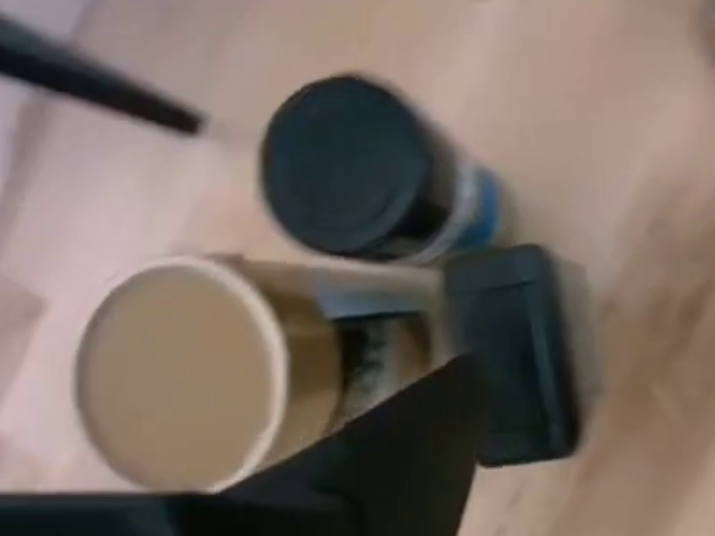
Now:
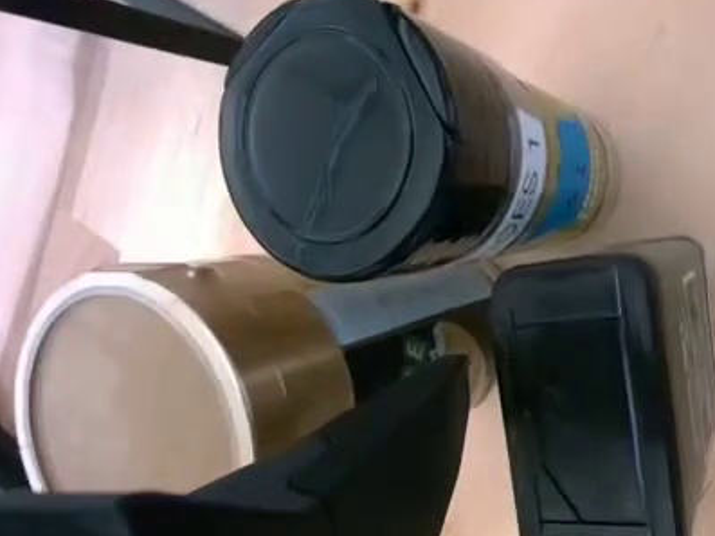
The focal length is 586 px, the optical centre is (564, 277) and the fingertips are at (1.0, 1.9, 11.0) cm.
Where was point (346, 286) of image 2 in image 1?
[337, 270]
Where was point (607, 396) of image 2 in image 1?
[519, 339]
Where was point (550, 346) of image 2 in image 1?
[481, 308]
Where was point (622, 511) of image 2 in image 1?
[534, 417]
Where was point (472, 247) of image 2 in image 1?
[420, 249]
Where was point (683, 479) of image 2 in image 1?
[575, 394]
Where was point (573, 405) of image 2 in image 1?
[498, 347]
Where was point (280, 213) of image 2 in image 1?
[301, 210]
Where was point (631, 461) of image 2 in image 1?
[536, 379]
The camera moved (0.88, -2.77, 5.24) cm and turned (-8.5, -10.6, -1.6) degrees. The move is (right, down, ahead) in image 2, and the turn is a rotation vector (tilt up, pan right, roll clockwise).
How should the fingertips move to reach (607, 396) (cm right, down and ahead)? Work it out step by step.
Same point in image 1: (519, 339)
Lens distortion: small
Corrected for the turn = (519, 339) rotated by (8.5, 10.6, 1.6) degrees = (627, 252)
Disparity in y = 252 - 396 = -144 px
Pixels from centre = 252 - 277 = -25 px
Depth = (focal length · move down - pixels from centre · move ahead) / disparity = (586 · (-2.77) - (-25) · 5.24) / (-144) = (-1623.22 - (-131)) / (-144) = -1492.22 / (-144) = 10.4 cm
Right of the camera = (x - centre x) · depth / focal length = (607 - 564) · 10.4 / 586 = 0.8 cm
Down from the camera = (y - centre y) · depth / focal length = (396 - 277) · 10.4 / 586 = 2.1 cm
Offset = (right, down, depth) - fingertips = (0.8, 2.1, 10.4) - (1.0, 1.9, 11.0) = (-0.2, 0.2, -0.6) cm
Would closing now pinch that exact spot? yes
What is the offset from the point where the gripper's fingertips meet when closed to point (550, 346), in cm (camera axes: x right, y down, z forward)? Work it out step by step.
Same point in image 1: (481, 308)
Lens distortion: small
Corrected for the turn = (481, 308) rotated by (8.5, 10.6, 1.6) degrees = (590, 220)
Disparity in y = 220 - 346 = -126 px
Pixels from centre = 220 - 277 = -57 px
Depth = (focal length · move down - pixels from centre · move ahead) / disparity = (586 · (-2.77) - (-57) · 5.24) / (-126) = (-1623.22 - (-298.68)) / (-126) = -1324.54 / (-126) = 10.5 cm
Right of the camera = (x - centre x) · depth / focal length = (550 - 564) · 10.5 / 586 = -0.3 cm
Down from the camera = (y - centre y) · depth / focal length = (346 - 277) · 10.5 / 586 = 1.2 cm
Offset = (right, down, depth) - fingertips = (-0.3, 1.2, 10.5) - (1.0, 1.9, 11.0) = (-1.3, -0.7, -0.5) cm
Would closing now pinch that exact spot? yes
